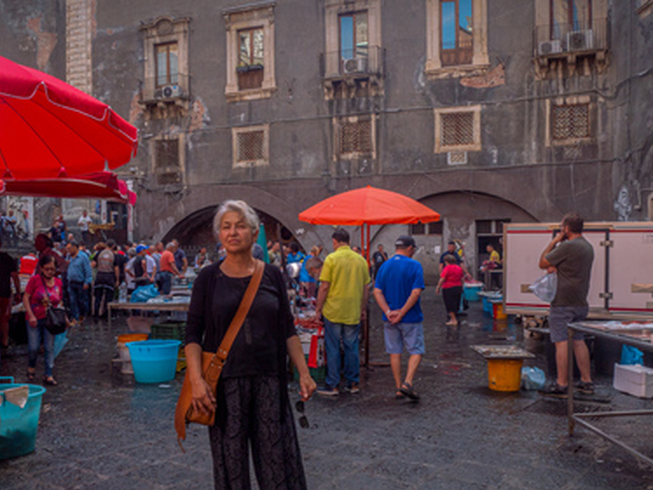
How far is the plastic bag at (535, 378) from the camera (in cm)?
711.9
